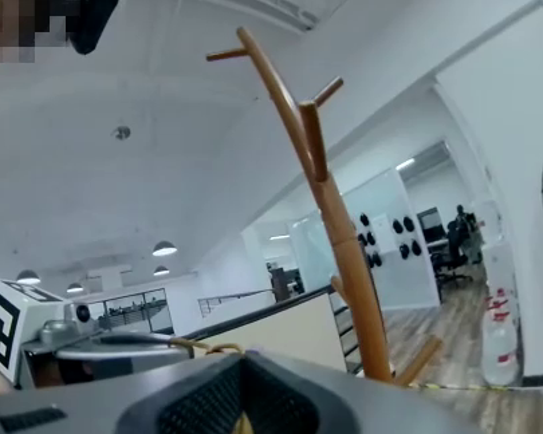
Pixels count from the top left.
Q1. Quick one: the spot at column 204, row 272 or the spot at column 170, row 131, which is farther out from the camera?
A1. The spot at column 204, row 272.

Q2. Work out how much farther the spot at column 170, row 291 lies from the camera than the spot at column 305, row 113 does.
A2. 17.1 ft.

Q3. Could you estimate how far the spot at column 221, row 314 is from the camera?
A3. 7.7 ft.

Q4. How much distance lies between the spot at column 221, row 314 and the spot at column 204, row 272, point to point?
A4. 12.6 ft.

